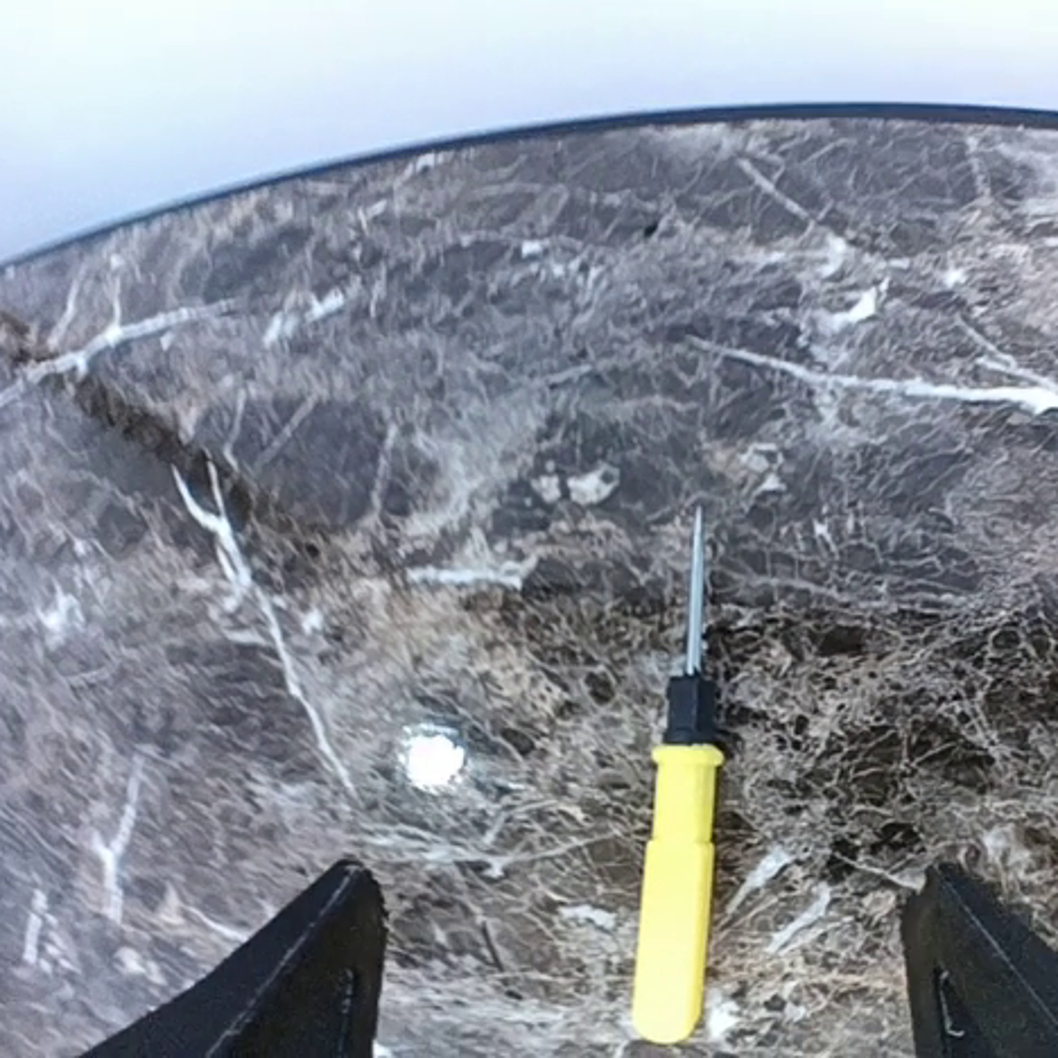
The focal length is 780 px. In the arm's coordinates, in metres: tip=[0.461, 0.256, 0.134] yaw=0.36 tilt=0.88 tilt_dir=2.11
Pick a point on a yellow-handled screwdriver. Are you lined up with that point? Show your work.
Yellow-handled screwdriver: pixel (679, 853)
Spot straight below the gripper: (738, 874)
Offset right in the image ≈ -0.013 m
Offset up in the image ≈ 0.007 m
Image right, in the arm's axes = (cos(yaw), sin(yaw)) = (cos(0.36), sin(0.36)) = (0.936, 0.352)
Image up, in the arm's axes = (-sin(yaw), cos(yaw)) = (-0.352, 0.936)
Move = offset right × image right + offset up × image up = -0.013 × (0.936, 0.352) + 0.007 × (-0.352, 0.936) = (-0.015, 0.002) m
Target = tip + move = (0.461, 0.256) + (-0.015, 0.002) = (0.446, 0.258) m
Distance to move = √((-0.015)² + 0.002²) = 0.015 m
Lined up (within 0.02 m)? 0.015 < 0.02, so yes
